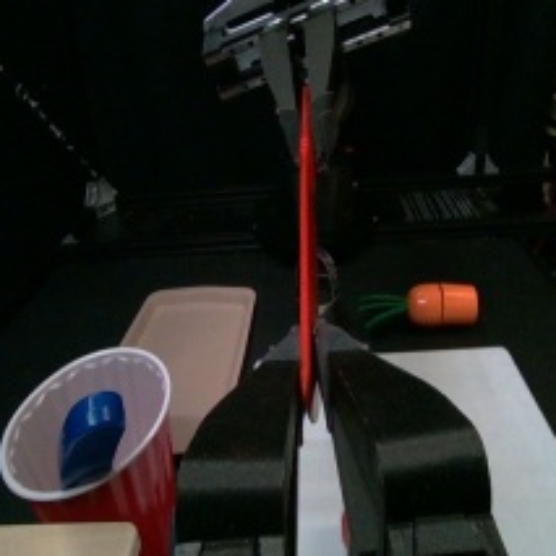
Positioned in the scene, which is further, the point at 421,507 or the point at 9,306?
the point at 9,306

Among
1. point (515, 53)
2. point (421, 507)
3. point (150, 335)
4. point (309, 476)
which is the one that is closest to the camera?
point (421, 507)

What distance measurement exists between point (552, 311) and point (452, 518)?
0.493 metres

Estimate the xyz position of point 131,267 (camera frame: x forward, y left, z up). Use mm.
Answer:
(611, 213, 11)

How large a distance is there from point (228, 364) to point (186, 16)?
442 millimetres

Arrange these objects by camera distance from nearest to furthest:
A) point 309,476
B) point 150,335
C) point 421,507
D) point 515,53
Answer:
point 421,507 < point 309,476 < point 150,335 < point 515,53

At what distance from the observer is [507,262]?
548mm

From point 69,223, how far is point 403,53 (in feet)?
1.908

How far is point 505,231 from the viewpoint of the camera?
587 mm

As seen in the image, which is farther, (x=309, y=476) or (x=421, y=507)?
(x=309, y=476)

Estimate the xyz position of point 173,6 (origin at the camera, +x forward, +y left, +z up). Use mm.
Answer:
(648, 164, 321)

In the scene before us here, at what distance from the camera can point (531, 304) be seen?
478 mm

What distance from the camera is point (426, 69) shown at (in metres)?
0.663

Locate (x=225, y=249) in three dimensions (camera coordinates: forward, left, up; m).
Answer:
(0.620, 0.077, 0.032)

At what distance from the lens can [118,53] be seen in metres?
0.676

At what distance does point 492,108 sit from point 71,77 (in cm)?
70.4

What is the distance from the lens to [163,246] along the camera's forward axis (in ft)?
2.054

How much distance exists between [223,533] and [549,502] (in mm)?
330

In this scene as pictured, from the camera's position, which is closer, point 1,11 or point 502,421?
point 502,421

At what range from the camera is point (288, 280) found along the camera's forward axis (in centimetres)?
55.6

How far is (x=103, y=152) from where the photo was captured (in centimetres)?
73.4

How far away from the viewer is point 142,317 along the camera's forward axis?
1.661ft

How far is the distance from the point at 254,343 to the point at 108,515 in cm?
25.0
